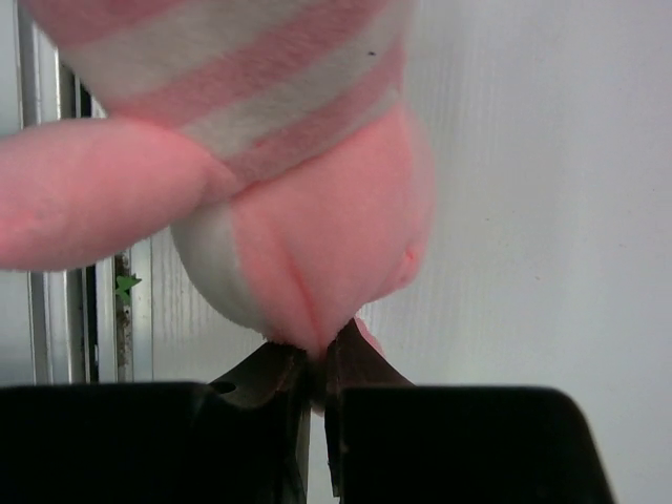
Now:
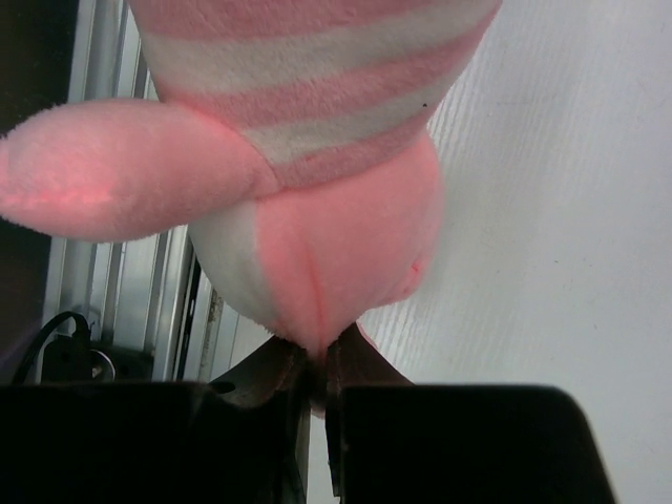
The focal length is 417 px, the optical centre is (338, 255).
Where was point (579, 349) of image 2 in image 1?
[529, 303]
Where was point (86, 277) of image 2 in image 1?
out of view
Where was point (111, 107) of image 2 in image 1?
moved
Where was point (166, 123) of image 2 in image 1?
moved
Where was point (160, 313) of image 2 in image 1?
[51, 371]
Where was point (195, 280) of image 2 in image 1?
[90, 322]
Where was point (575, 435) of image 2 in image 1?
on the gripper
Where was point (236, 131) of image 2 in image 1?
moved
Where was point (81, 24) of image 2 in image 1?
out of view
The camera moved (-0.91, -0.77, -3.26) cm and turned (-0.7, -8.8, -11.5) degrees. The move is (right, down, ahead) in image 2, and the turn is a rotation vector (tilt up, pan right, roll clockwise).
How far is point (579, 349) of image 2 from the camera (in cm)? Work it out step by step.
In image 1: (529, 303)
Lens distortion: small
With the camera's turn undone = (529, 303) rotated by (0.7, 8.8, 11.5) degrees = (597, 349)
Shift in x = 597 − 579 = 18 px
Pixels from centre = 597 − 338 = 259 px
Depth = (focal length × move right − pixels from centre × move ahead) / shift = (417 × (-0.91) − 259 × (-3.26)) / 18 = (-379.47 − (-844.34)) / 18 = 464.87 / 18 = 25.8 cm
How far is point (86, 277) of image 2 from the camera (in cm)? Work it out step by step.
In image 1: out of view, so can't triangulate
Depth ≈ 27.3 cm
